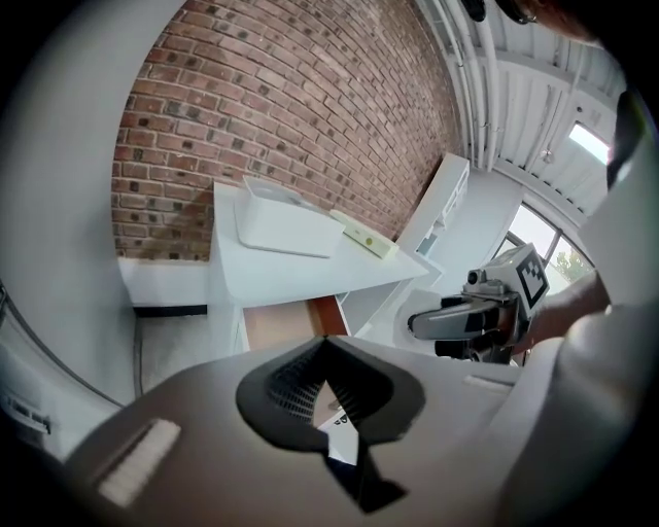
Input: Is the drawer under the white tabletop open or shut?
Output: It's open.
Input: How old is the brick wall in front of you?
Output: I can't tell the wall's age from what I see.
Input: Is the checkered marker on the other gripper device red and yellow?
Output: No, the checkered marker is black and white.
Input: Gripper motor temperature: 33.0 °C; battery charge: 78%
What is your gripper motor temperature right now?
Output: 33.0 °C
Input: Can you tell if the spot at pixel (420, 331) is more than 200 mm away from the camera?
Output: No
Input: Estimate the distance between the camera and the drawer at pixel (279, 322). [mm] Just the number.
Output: 418
